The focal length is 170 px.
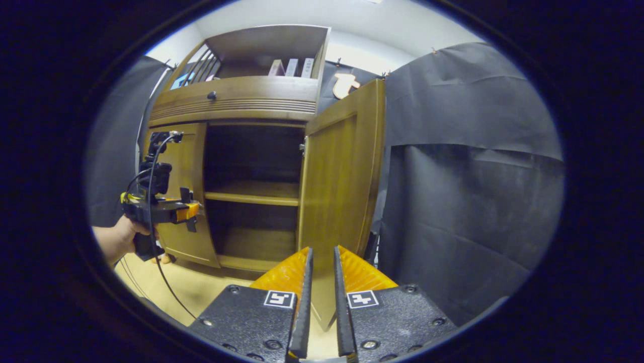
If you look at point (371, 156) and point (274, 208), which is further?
point (274, 208)

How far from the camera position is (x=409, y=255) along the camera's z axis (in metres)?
0.68

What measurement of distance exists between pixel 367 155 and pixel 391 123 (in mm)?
992

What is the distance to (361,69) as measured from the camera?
3.298 feet

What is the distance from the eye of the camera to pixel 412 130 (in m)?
0.72

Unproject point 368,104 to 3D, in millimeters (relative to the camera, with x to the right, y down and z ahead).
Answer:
(42, -85, 129)

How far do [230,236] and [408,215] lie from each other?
908mm

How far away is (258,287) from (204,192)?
0.44 metres

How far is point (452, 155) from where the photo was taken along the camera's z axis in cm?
49.6

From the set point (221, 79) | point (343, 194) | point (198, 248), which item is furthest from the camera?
point (198, 248)

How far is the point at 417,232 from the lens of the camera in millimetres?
661

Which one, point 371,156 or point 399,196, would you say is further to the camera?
point 399,196

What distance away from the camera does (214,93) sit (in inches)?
11.73

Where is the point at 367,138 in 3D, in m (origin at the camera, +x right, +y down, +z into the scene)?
(0.039, -0.047, 0.135)

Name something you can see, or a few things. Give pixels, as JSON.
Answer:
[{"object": "light wood floor", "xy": [191, 292]}]

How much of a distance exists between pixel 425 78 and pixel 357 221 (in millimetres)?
947

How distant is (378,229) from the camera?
118.4 cm

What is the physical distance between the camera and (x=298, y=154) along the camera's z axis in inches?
29.73
